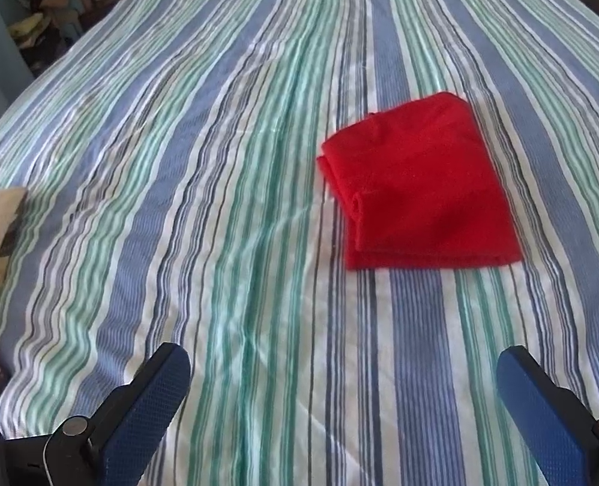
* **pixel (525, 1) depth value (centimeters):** 75.4
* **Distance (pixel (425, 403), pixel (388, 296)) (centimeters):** 10.7
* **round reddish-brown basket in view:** NO
